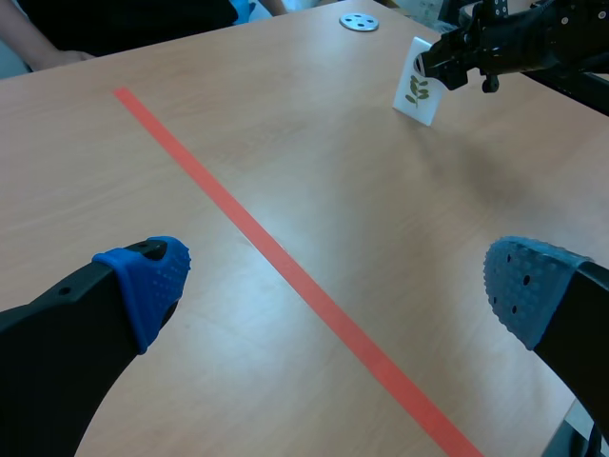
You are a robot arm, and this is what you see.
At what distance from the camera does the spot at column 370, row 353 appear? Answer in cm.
30.2 centimetres from the camera.
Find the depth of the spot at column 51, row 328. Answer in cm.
I'd estimate 6.8 centimetres.
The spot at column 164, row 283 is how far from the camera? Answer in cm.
Close to 9.9 centimetres.
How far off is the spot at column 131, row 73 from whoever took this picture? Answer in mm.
Estimated at 518 millimetres.
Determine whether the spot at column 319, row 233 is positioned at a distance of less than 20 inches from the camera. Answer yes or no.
yes
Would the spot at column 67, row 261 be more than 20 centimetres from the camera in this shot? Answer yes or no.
yes
